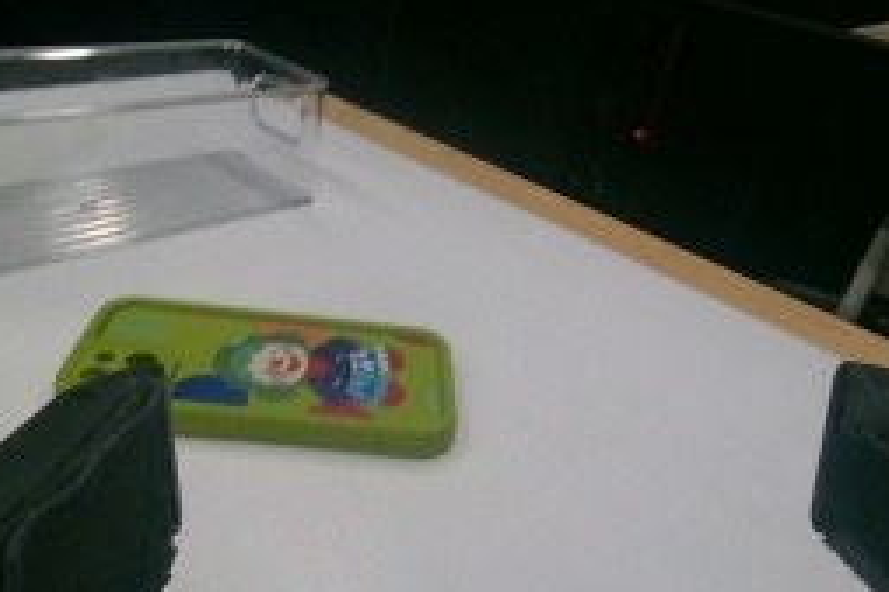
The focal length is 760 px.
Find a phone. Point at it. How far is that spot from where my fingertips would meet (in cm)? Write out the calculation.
Where the fingertips would meet: at (489, 394), depth: about 11.2 cm
Phone: at (302, 380), depth: about 30.4 cm
Forward = object depth - fingertip depth = 30.4 - 11.2 = 19.2 cm
Right of the fingertips: about -5.9 cm
Down from the fingertips: about 0.6 cm
Distance = sqrt(forward^2 + right^2 + down^2) = sqrt(19.2^2 + (-5.9)^2 + 0.6^2) = 20.1 cm
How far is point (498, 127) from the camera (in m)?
1.67
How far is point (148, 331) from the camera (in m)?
0.32
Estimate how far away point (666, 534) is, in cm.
28.0
